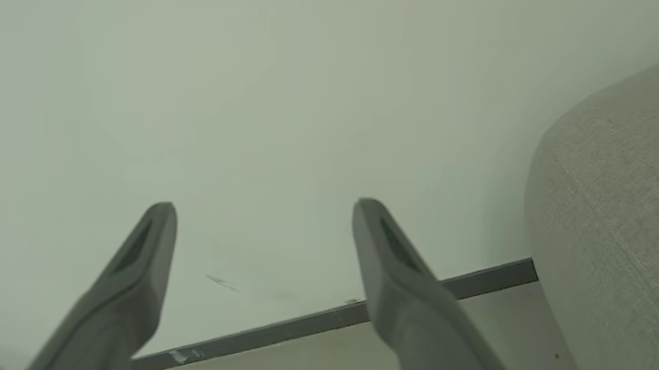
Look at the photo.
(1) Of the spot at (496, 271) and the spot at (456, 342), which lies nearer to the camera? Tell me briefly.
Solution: Looks like the spot at (456, 342).
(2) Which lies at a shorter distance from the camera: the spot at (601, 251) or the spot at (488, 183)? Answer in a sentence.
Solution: The spot at (601, 251) is nearer.
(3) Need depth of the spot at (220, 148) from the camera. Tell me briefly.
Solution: About 57.8 centimeters.
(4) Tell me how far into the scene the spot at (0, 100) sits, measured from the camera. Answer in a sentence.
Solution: The spot at (0, 100) sits about 54.0 centimeters away.
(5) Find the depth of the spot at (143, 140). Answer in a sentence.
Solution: I'd say 57.2 centimeters.
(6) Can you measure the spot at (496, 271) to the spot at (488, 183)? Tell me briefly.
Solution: ~15.8 centimeters
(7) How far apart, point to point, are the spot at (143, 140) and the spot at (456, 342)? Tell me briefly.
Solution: Best guess: 57.2 centimeters.
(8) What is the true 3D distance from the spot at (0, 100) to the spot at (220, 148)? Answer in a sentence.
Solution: I'd say 31.2 centimeters.
